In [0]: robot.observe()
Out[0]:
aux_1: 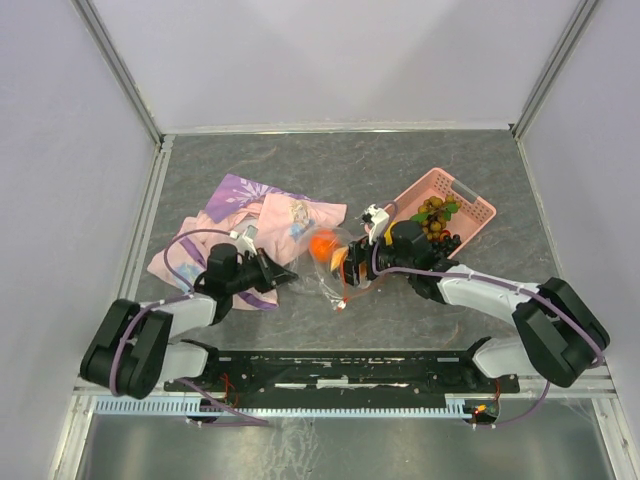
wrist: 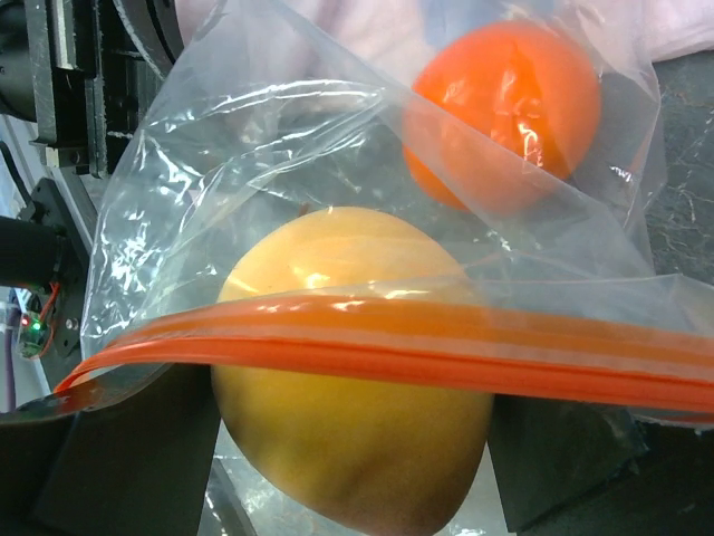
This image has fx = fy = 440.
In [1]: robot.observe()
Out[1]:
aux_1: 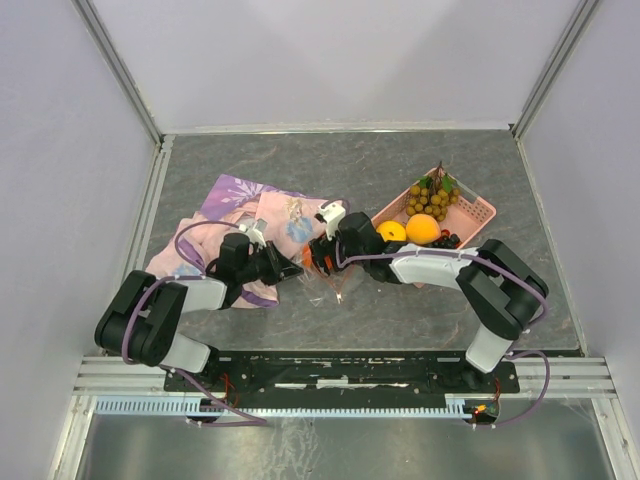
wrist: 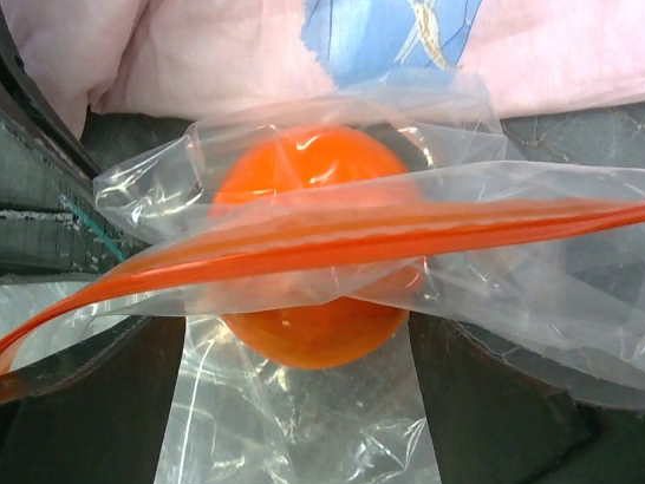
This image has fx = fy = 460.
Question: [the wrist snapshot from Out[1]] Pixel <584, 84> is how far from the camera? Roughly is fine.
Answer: 161 mm.

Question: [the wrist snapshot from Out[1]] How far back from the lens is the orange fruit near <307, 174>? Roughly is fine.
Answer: 140 mm from the camera.

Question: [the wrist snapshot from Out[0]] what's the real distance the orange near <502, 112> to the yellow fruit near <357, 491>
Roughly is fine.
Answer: My estimate is 160 mm.

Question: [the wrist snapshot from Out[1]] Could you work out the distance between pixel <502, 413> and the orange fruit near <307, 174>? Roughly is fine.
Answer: They're about 85 mm apart.

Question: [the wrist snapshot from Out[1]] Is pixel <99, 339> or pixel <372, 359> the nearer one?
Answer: Pixel <99, 339> is closer.

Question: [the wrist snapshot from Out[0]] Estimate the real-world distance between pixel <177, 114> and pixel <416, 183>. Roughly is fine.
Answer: About 136 mm, straight-line.

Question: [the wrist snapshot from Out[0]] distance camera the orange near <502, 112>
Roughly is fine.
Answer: I'd say 187 mm.

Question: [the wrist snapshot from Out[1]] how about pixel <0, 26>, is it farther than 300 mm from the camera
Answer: nope

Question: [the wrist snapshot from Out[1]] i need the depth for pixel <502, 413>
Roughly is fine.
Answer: The depth is 82 mm.

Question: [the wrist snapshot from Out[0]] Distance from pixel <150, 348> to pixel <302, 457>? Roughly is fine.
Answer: My estimate is 43 mm.

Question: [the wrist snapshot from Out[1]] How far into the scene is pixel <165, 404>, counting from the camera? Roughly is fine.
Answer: 125 mm from the camera.

